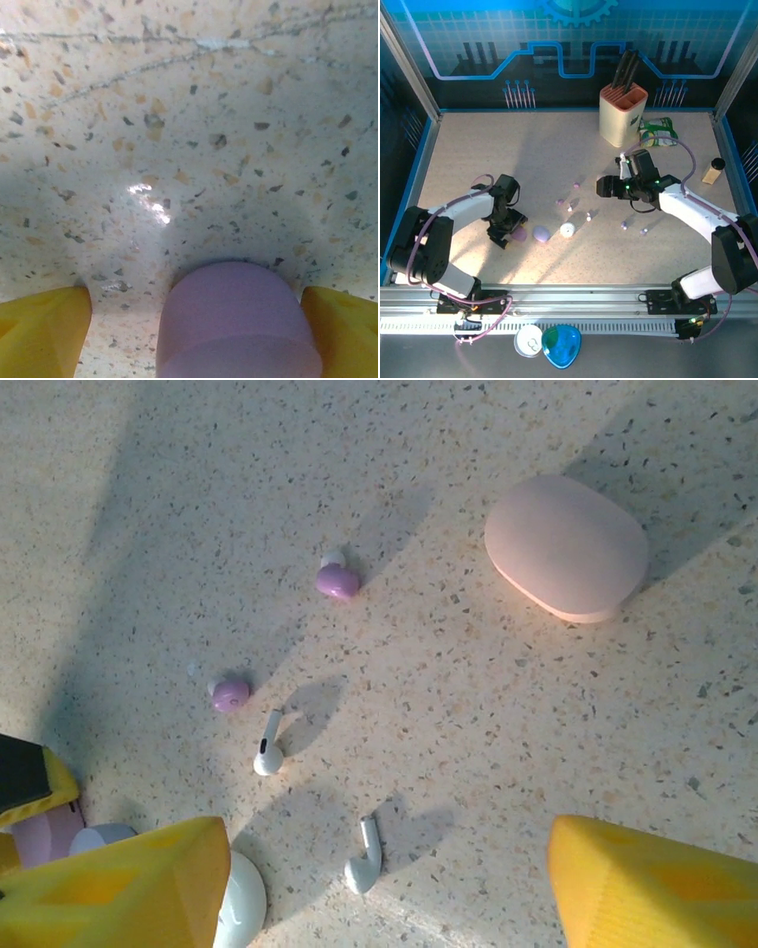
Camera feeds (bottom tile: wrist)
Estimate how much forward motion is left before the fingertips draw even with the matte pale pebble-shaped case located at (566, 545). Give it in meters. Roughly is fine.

Around 0.09 m

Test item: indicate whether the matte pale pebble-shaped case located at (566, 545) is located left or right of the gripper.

Right

